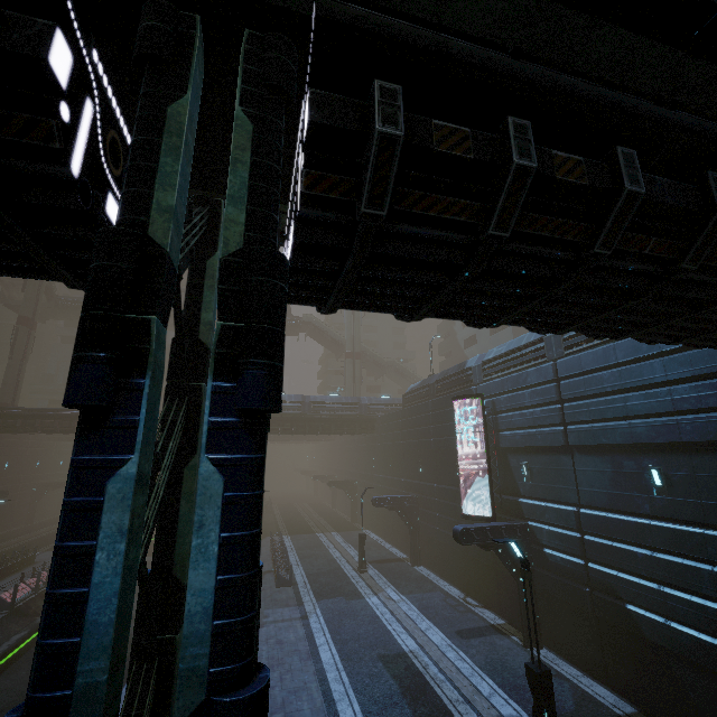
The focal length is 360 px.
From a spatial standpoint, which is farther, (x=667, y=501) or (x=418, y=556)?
(x=418, y=556)

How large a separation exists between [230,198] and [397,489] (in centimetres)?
3246

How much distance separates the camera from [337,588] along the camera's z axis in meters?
22.3

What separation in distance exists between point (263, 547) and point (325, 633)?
58.1 feet

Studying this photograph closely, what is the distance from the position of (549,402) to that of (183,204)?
16.5m

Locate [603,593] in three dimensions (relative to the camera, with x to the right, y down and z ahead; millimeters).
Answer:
(8893, 8526, 13023)

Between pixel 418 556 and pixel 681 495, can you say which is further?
pixel 418 556

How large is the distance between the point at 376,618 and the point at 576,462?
12.5m

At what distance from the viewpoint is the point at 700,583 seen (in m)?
10.1

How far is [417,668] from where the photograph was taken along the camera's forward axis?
45.8 ft

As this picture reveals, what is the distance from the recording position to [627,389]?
12.5 metres

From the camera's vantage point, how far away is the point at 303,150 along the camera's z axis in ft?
11.3

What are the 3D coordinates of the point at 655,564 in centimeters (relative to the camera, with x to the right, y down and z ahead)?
(933, 645, 1124)

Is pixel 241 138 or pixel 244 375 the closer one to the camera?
pixel 244 375

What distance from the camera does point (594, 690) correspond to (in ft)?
41.2

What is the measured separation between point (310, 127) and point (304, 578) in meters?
27.2

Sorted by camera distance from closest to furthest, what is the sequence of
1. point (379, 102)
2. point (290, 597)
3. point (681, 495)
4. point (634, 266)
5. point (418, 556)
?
point (379, 102) < point (634, 266) < point (681, 495) < point (290, 597) < point (418, 556)

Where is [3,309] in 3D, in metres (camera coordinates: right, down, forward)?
(-60.58, -8.33, 61.25)

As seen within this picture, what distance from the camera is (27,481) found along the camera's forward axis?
44.1 metres

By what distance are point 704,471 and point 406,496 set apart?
19.7m

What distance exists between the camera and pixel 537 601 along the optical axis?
51.3 ft

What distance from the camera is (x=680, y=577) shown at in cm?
1058

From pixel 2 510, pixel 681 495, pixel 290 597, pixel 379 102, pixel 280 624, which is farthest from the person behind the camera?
pixel 2 510
